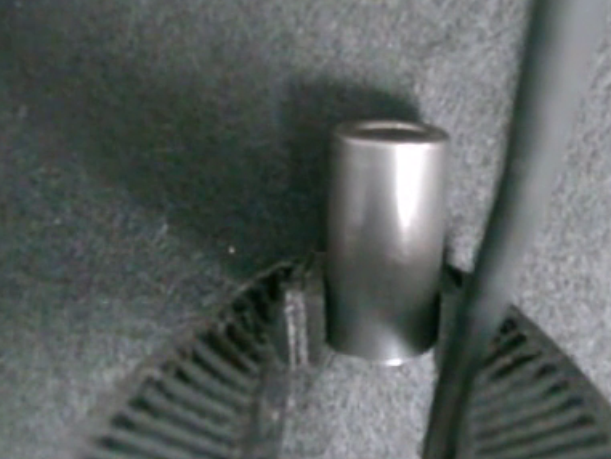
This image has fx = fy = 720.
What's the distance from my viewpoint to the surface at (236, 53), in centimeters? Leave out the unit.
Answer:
16.9
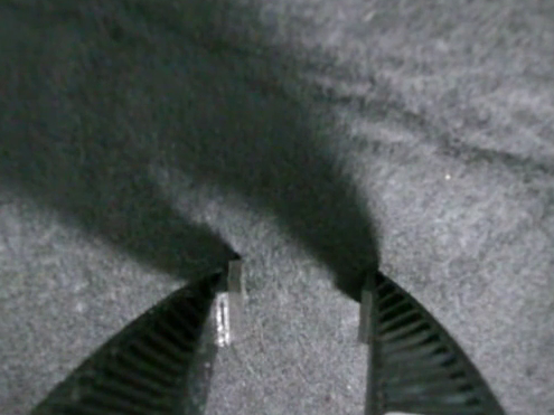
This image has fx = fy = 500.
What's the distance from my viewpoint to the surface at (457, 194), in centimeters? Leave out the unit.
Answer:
11.5
